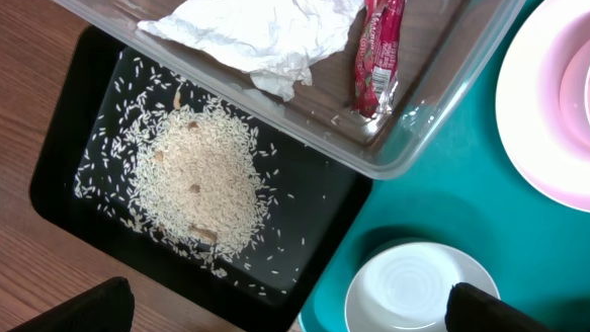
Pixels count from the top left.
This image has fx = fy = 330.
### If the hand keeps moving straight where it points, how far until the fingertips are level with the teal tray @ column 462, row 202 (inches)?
Still 7.1 in.

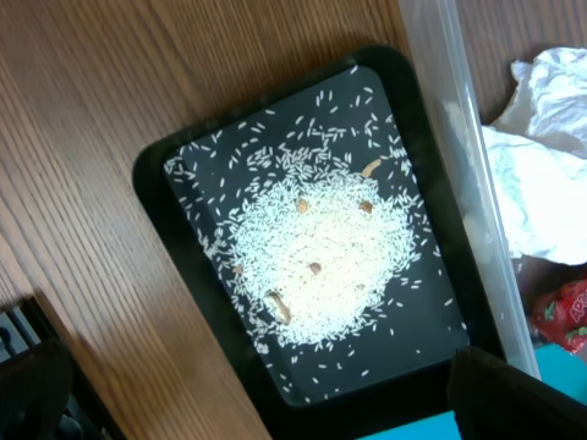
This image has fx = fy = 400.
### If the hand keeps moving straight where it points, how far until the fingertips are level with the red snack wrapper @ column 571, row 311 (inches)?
Still 6.0 in.

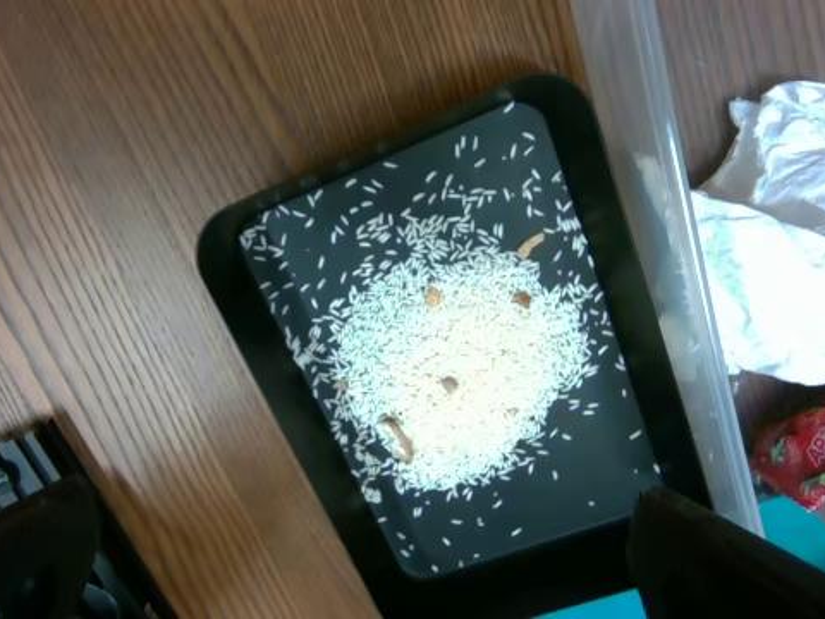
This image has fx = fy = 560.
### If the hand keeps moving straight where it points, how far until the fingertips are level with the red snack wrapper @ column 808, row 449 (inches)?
Still 5.9 in.

